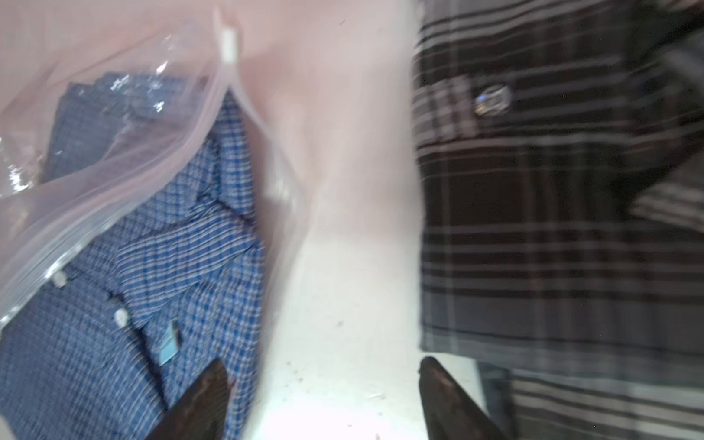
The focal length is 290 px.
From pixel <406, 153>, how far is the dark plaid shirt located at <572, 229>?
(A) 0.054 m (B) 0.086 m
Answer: (B) 0.086 m
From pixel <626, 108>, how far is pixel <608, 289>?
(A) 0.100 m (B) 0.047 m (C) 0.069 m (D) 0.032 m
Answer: (C) 0.069 m
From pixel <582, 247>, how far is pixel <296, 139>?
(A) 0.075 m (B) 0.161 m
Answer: (B) 0.161 m
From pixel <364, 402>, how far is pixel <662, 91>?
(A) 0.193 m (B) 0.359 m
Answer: (A) 0.193 m
